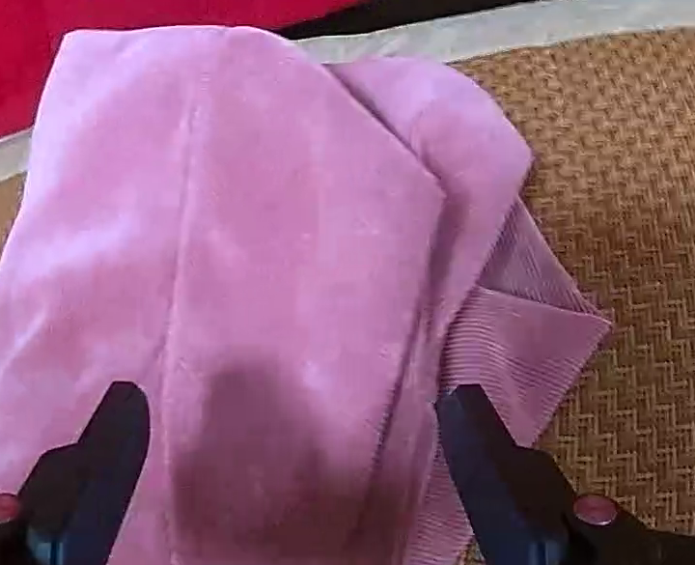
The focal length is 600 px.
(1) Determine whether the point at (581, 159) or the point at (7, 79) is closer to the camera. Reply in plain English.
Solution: Weighing the point at (581, 159) against the point at (7, 79) for camera distance, the nearer is the point at (581, 159).
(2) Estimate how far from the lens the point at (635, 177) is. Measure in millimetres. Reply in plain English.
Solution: The distance from the camera to the point at (635, 177) is 194 mm.
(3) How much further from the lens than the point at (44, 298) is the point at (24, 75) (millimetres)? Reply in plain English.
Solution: The front-to-back separation from the point at (44, 298) back to the point at (24, 75) is 244 mm.
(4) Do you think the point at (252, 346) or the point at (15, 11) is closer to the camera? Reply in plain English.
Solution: Between the point at (252, 346) and the point at (15, 11), the one that comes first in depth is the point at (252, 346).
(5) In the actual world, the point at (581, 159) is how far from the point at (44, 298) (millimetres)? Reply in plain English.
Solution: The distance separating the point at (581, 159) and the point at (44, 298) is roughly 196 mm.
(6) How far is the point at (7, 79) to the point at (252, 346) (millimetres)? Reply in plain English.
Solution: Measured in 3D, the distance from the point at (7, 79) to the point at (252, 346) is 425 mm.
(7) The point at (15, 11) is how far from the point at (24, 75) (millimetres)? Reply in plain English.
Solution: Going straight from the point at (24, 75) to the point at (15, 11) covers 57 mm.
